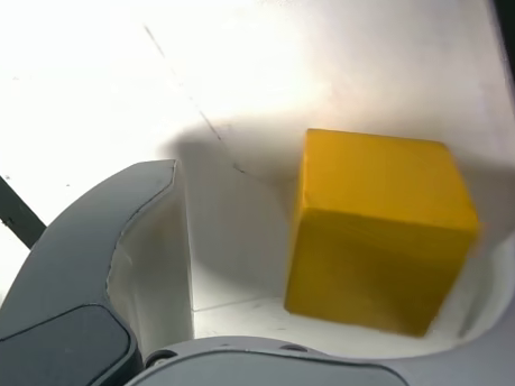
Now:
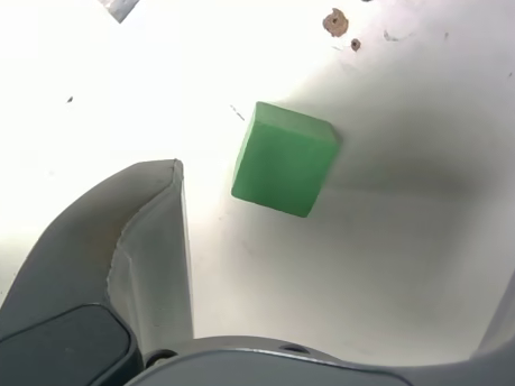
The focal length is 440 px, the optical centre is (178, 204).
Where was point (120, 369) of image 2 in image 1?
on the gripper
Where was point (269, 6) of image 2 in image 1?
out of view
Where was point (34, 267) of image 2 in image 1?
on the gripper
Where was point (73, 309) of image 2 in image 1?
on the gripper
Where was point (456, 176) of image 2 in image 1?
out of view
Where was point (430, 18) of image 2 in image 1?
out of view
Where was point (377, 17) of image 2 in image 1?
out of view
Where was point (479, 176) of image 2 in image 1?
out of view
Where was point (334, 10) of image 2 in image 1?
out of view
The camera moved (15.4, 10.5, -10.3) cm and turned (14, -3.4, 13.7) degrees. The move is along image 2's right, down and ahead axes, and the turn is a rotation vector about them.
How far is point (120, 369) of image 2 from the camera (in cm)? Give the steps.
Match in image 1: it moves with the camera, so can't triangulate
Estimated depth ≈ 6.5 cm
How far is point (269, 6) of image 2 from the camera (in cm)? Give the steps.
Match in image 1: out of view, so can't triangulate
Estimated depth ≈ 21.2 cm
